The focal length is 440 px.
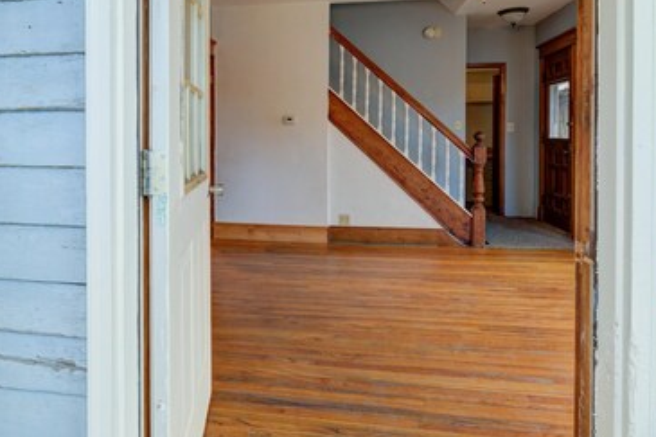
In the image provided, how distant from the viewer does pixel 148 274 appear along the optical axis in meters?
1.03

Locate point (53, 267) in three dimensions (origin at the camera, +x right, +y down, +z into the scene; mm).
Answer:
(-617, 109, 919)

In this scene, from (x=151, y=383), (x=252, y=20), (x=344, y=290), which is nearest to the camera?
(x=151, y=383)

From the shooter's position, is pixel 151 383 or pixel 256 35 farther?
pixel 256 35

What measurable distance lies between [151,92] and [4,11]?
0.37m

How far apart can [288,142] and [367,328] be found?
249 centimetres

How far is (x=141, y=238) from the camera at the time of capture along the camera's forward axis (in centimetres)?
99

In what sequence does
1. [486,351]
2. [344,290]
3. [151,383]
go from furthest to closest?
[344,290] → [486,351] → [151,383]

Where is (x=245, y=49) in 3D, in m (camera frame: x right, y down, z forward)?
(-0.92, -1.85, 4.56)

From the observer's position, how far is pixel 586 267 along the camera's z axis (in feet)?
3.41

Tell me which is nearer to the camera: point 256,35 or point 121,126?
point 121,126

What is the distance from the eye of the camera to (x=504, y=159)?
6.65 m

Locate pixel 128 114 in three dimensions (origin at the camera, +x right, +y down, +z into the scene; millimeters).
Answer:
(-439, -228, 888)

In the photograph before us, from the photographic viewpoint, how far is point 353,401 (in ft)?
6.88

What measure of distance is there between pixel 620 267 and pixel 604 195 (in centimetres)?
13

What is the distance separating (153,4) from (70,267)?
632mm

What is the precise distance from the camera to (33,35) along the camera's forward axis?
842 mm

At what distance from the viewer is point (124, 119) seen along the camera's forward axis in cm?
88

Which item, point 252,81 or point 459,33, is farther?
point 459,33

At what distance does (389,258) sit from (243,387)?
99.3 inches

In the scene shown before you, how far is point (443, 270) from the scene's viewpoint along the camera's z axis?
13.4 feet

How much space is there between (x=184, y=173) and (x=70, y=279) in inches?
17.0

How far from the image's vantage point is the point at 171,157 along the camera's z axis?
3.35 feet
